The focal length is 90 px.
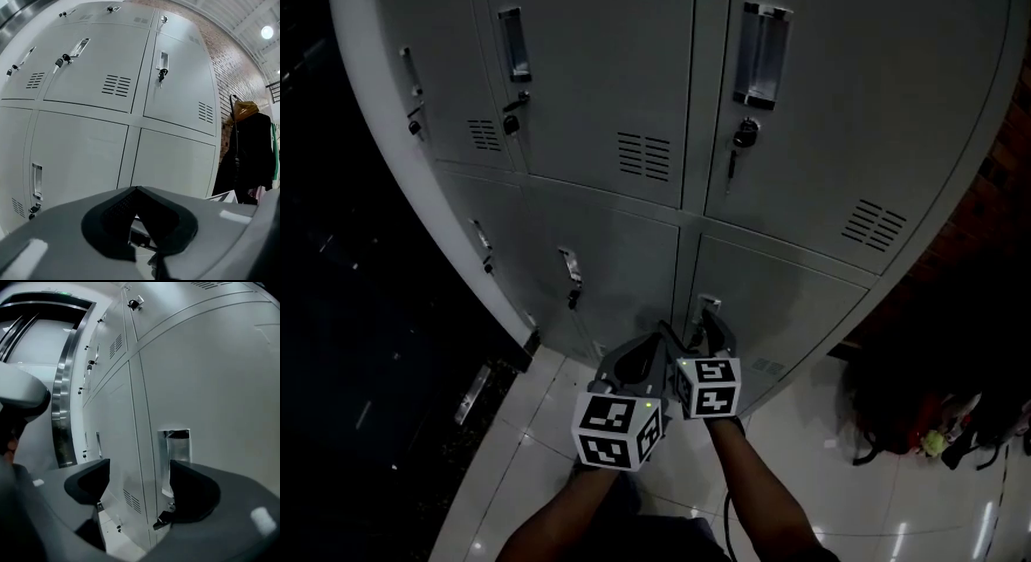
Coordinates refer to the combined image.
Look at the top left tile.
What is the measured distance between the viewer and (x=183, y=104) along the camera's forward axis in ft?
0.856

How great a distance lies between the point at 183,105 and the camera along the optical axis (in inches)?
10.26

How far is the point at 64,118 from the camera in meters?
0.195

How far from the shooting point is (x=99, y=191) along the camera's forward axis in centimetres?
19.9

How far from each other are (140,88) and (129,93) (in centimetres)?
3.4

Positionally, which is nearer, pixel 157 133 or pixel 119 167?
pixel 119 167

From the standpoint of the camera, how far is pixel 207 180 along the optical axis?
0.259m

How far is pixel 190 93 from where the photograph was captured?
27.1 cm

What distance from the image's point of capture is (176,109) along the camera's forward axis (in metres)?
0.255

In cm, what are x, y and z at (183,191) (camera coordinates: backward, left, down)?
(-24.0, -12.6, 14.7)

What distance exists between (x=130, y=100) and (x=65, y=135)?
0.186 m

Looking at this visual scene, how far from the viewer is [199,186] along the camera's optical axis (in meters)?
0.252

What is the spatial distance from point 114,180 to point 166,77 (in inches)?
12.89

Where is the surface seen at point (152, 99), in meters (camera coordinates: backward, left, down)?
(-0.243, -0.034, -0.108)

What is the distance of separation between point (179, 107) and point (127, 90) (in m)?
0.154

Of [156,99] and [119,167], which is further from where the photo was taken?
[156,99]

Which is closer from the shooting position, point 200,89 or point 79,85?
point 79,85
